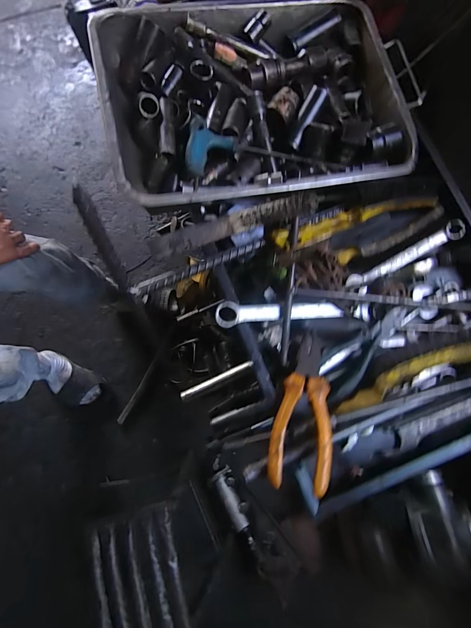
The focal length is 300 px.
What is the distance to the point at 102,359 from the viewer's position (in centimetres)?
107.7

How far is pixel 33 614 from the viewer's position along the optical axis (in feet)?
3.34

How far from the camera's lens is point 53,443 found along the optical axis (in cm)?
103.1

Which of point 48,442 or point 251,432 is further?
point 48,442

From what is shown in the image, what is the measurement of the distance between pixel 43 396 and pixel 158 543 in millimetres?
654

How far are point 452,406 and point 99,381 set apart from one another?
3.190 feet

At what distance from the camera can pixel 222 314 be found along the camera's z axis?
1.212 feet

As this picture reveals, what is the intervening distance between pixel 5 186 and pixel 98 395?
0.95 meters

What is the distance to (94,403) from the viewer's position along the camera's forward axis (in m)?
1.04

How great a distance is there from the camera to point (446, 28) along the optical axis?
491 mm

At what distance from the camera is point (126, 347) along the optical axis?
1.07m

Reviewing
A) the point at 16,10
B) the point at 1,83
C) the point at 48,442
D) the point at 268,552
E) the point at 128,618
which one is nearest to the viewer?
the point at 128,618

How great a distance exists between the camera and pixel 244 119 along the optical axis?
39.7 cm

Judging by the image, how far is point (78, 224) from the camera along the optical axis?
117.5 cm

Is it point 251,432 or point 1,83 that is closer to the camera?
point 251,432

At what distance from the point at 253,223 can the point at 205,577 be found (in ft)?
2.85

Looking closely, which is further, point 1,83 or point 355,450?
point 1,83

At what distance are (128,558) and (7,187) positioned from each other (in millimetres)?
1369

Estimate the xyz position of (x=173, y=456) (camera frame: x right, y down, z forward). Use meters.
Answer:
(-0.203, 0.464, 1.019)

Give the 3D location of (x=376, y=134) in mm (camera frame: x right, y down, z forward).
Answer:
(189, -240, 396)

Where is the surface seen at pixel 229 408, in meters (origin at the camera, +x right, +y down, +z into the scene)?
(-0.013, 0.195, 0.641)

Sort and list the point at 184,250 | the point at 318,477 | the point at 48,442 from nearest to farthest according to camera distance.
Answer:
the point at 318,477 → the point at 184,250 → the point at 48,442

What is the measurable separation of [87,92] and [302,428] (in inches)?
63.25
